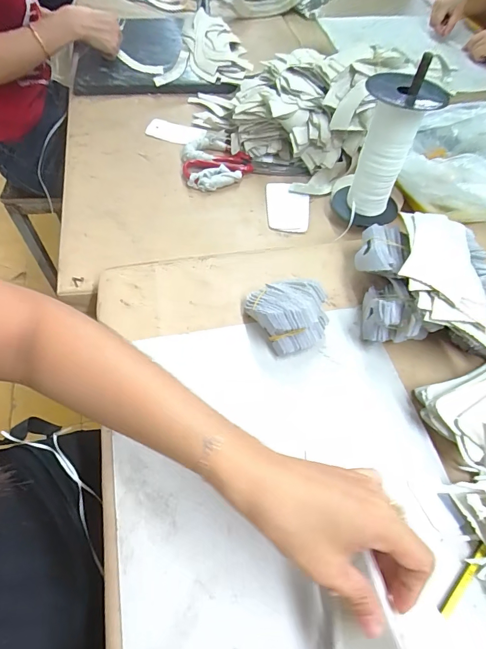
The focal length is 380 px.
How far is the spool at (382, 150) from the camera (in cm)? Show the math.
Endpoints: (426, 52), (347, 227)
Physical size ≈ 26.0 cm
Apparent size = √((426 - 347)² + (227 - 52)²) = 192 px
Depth = focal length · physical size / apparent size = 380 · 26.0 / 192 = 51.5 cm
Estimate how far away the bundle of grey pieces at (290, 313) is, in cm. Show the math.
Endpoints: (244, 312), (326, 313)
Physical size ≈ 9.1 cm
Apparent size = √((326 - 244)² + (313 - 312)²) = 82 px
Depth = focal length · physical size / apparent size = 380 · 9.1 / 82 = 42.2 cm
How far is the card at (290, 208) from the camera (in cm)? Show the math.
Endpoints: (287, 183), (287, 233)
Physical size ≈ 7.9 cm
Apparent size = 233 - 183 = 50 px
Depth = focal length · physical size / apparent size = 380 · 7.9 / 50 = 60.0 cm
